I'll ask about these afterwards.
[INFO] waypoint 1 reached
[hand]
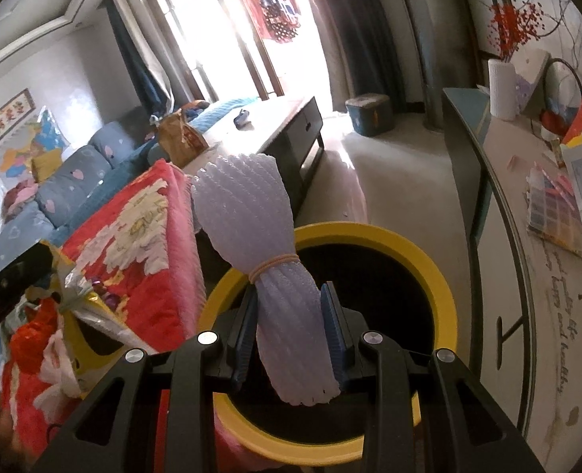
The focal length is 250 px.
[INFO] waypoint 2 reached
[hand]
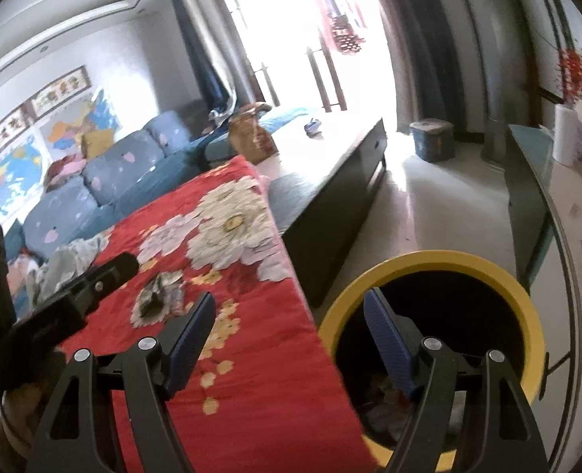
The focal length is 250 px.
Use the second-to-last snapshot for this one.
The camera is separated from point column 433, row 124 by 135cm.
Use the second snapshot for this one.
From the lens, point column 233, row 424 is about 15cm away.
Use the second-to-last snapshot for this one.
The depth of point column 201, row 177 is 14cm.
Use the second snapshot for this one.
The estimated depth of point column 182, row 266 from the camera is 35cm.
